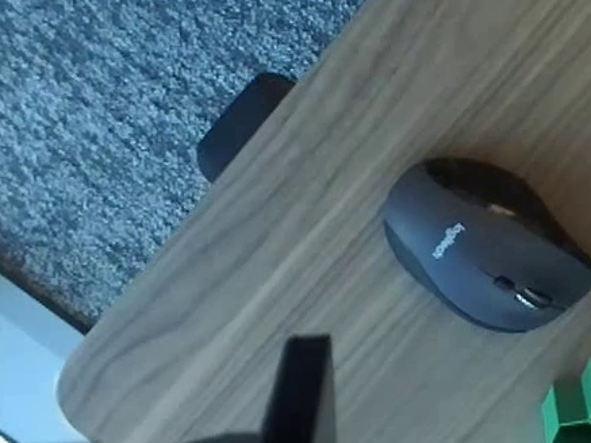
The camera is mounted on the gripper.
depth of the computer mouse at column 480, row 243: 450 millimeters
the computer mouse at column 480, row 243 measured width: 66 millimeters
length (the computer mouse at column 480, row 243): 99 millimeters
